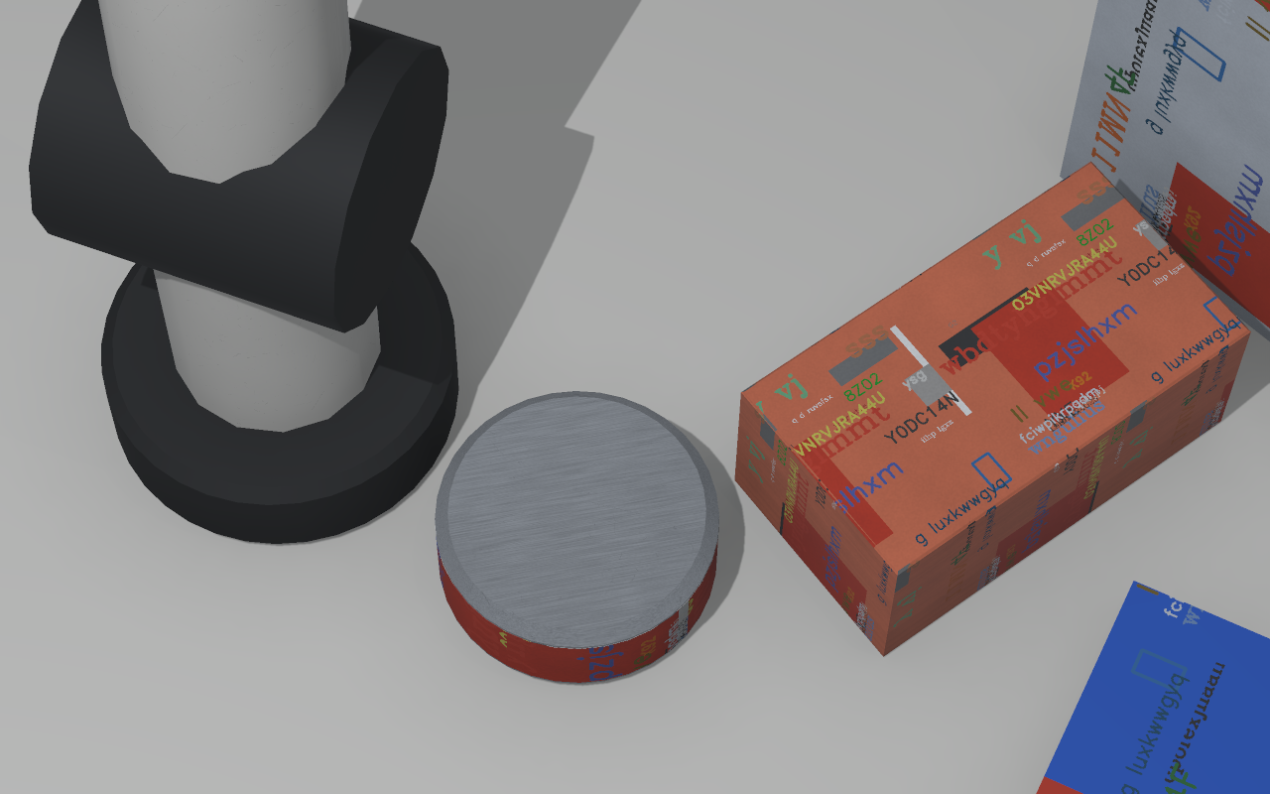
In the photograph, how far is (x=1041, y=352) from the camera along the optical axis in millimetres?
1038

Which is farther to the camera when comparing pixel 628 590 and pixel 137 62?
pixel 628 590

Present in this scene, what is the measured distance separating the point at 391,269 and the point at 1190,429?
0.262 metres

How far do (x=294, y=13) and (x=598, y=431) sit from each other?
8.65 inches

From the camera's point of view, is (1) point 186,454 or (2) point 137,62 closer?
(2) point 137,62

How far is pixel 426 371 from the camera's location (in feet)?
3.484

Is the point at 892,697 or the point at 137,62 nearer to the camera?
the point at 137,62

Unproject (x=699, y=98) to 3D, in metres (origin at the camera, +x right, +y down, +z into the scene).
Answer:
(0.021, -0.098, 1.150)

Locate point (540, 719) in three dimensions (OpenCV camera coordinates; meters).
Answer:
(-0.028, 0.096, 1.047)

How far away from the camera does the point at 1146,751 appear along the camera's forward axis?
40.34 inches

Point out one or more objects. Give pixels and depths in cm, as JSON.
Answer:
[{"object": "can", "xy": [576, 536], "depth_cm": 103.6}]

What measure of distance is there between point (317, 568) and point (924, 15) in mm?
281

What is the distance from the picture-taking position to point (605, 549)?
103.4cm

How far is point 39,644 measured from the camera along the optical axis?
3.468 ft

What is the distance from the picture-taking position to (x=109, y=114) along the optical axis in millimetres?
930

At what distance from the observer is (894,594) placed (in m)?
1.016

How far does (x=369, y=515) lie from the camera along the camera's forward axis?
1069mm

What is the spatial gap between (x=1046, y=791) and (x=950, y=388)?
0.398ft
